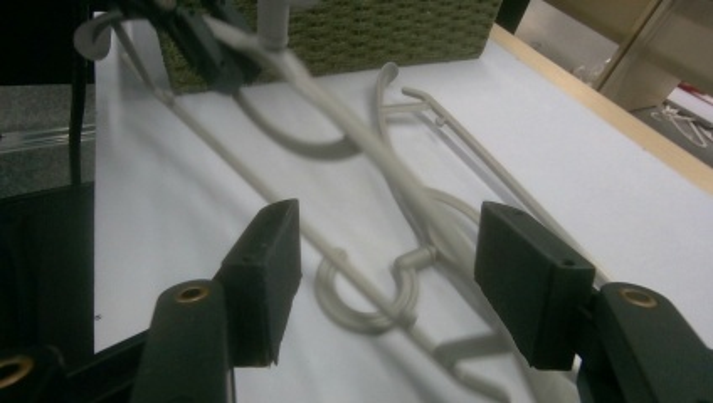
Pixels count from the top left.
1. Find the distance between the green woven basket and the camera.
Approximately 37.2 cm.
